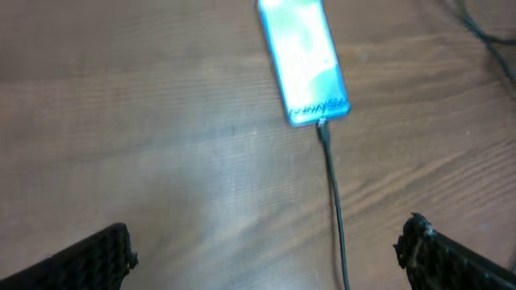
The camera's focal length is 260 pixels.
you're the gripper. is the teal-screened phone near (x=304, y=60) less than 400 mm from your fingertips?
yep
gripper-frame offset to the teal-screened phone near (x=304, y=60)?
right 51 mm, then up 29 mm, then forward 235 mm
